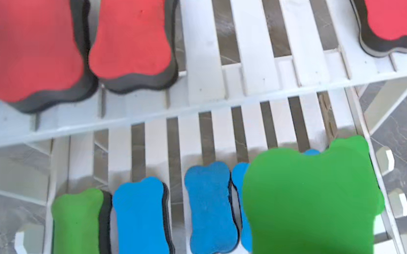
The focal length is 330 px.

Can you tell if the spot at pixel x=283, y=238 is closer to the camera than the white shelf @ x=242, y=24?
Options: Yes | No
Yes
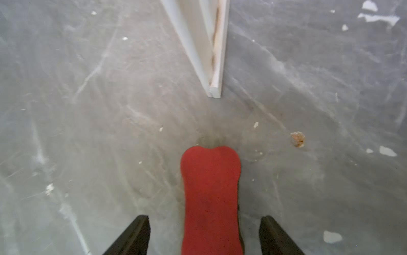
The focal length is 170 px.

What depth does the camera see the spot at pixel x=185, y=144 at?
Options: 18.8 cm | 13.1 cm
13.1 cm
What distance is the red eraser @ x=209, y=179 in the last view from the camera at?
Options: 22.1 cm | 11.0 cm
11.0 cm
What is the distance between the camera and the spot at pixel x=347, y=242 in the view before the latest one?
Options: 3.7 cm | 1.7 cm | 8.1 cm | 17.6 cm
8.1 cm
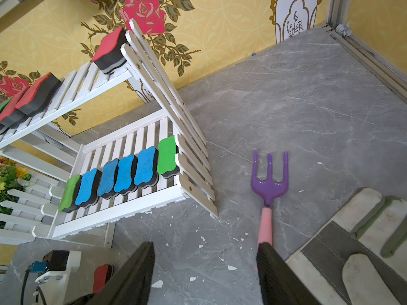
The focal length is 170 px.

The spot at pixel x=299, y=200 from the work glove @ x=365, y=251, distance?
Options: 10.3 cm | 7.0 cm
10.3 cm
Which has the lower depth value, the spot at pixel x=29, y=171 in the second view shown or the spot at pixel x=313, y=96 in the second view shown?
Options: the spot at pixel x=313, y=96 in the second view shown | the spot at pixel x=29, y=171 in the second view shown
the spot at pixel x=313, y=96 in the second view shown
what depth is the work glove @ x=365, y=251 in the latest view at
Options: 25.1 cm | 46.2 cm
25.1 cm
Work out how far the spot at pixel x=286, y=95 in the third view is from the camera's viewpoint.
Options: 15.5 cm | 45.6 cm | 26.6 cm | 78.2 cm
45.6 cm
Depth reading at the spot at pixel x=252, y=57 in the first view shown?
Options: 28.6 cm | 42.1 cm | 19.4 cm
19.4 cm
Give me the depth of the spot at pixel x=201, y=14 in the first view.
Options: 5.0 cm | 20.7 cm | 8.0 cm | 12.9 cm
20.7 cm
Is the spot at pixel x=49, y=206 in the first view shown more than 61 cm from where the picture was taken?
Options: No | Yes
No
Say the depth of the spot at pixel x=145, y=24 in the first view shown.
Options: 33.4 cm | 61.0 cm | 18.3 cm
18.3 cm
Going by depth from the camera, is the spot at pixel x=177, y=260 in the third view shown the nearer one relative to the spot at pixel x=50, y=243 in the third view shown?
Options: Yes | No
Yes
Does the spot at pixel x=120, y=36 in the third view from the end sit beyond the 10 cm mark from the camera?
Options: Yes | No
Yes
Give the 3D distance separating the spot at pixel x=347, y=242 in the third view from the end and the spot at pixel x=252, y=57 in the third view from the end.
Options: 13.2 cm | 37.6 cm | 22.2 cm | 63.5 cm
13.2 cm
